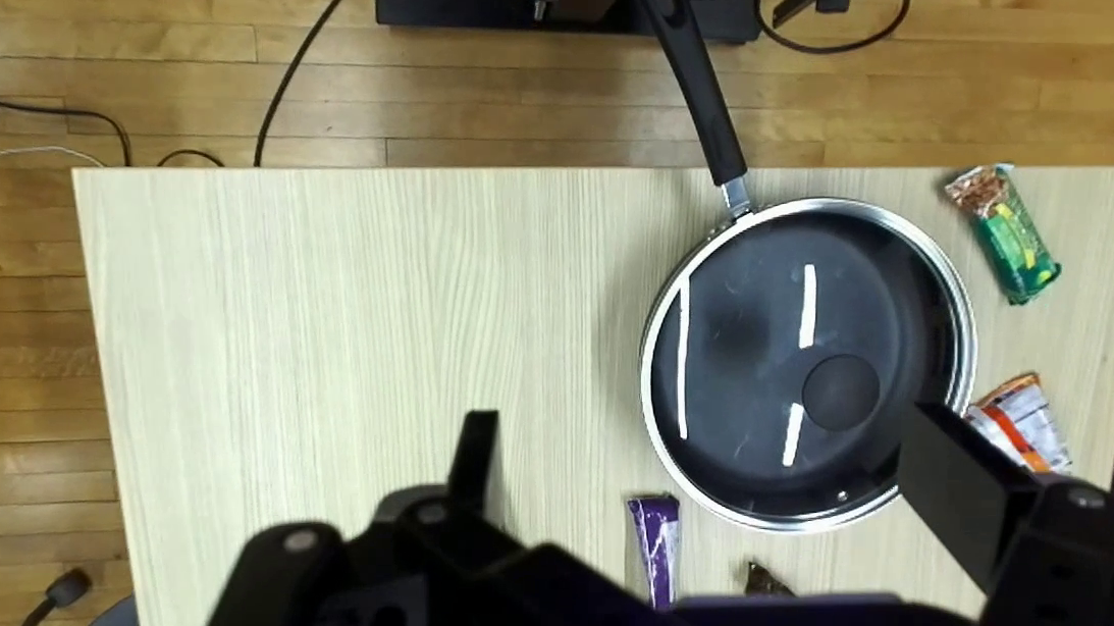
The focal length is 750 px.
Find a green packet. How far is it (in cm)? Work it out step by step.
Pixel: (1008, 235)
Edges: (971, 169), (1043, 290)
Apparent size = √((1043 - 971)² + (290 - 169)²) = 141 px
Physical size ≈ 12.1 cm
Distance from the camera = focal length × physical size / apparent size = 750 × 12.1 / 141 = 64.4 cm
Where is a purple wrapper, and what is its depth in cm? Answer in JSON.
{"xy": [657, 544], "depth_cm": 67.3}
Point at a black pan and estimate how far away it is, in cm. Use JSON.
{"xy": [748, 321], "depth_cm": 64.2}
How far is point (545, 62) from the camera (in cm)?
131.1
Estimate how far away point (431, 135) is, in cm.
131.7
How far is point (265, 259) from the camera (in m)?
0.594
